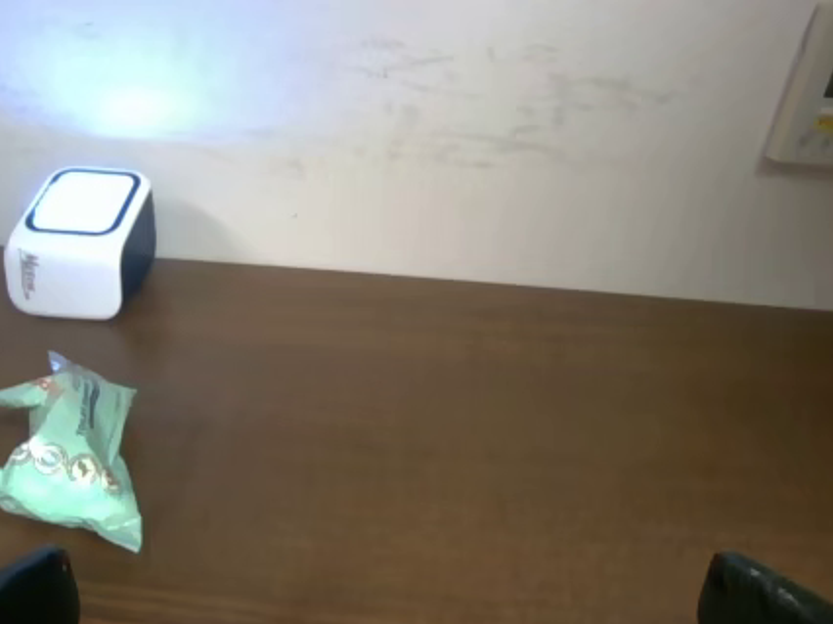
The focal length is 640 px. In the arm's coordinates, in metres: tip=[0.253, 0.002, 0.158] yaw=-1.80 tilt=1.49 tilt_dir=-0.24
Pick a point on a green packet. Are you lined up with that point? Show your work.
Green packet: pixel (63, 478)
Where the gripper would land if lowered straight down: below the image
Gap right in the image: about -0.144 m
Gap up in the image: about 0.164 m
Image right, in the arm's axes = (cos(yaw), sin(yaw)) = (cos(-1.80), sin(-1.80)) = (-0.227, -0.974)
Image up, in the arm's axes = (-sin(yaw), cos(yaw)) = (0.974, -0.227)
Move = gap right * image right + gap up * image up = -0.144 * (-0.227, -0.974) + 0.164 * (0.974, -0.227) = (0.192, 0.103) m
New position = tip + move = (0.253, 0.002) + (0.192, 0.103) = (0.445, 0.105) m
Length of the move = sqrt(0.192^2 + 0.103^2) = 0.218 m
Lined up (within 0.02 m)? 0.218 >= 0.02, so no
